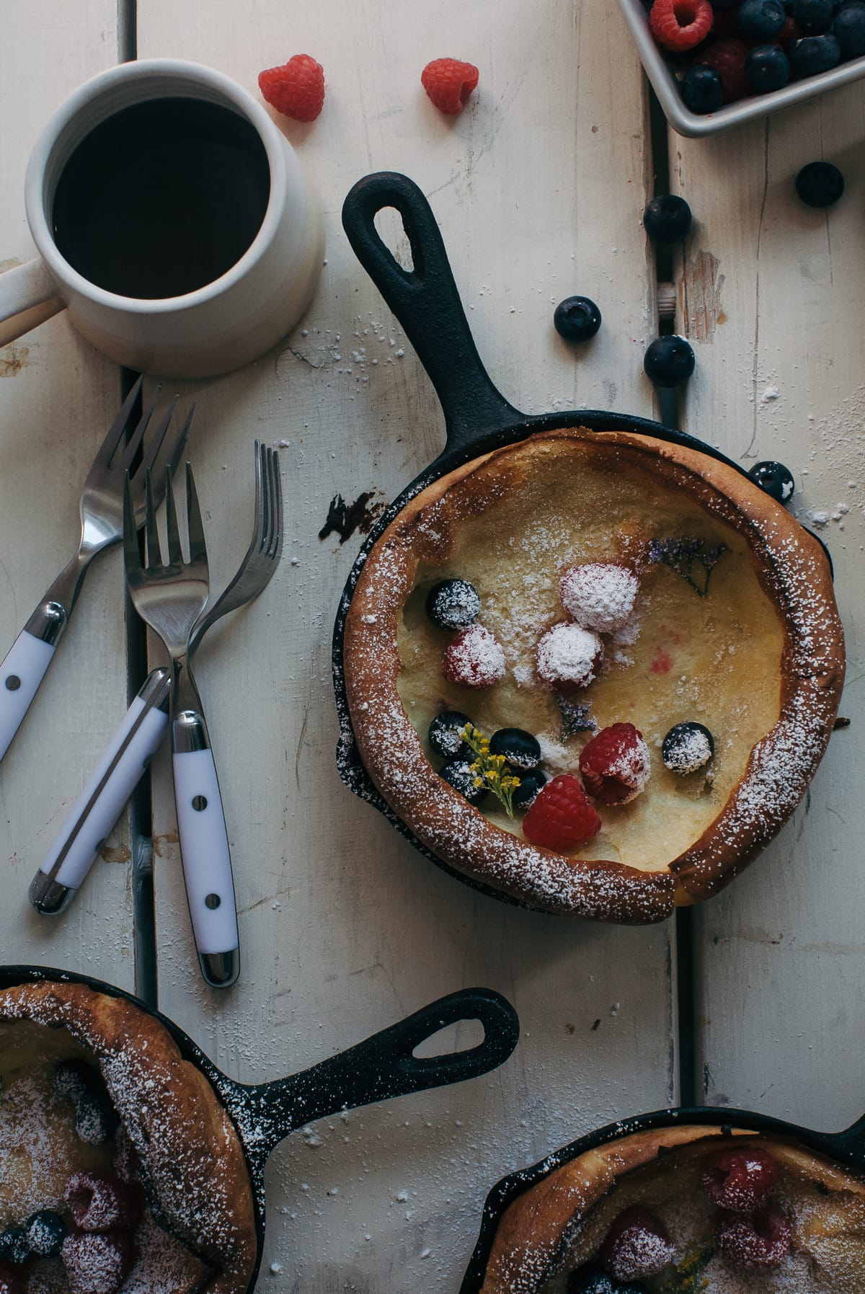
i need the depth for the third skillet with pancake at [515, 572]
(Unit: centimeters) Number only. 55.5
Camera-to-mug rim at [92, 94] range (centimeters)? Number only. 52.6
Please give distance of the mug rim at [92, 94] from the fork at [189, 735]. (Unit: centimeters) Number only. 20.6
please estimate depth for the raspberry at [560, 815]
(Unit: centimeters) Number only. 51.3
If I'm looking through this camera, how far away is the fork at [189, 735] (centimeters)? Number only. 55.6
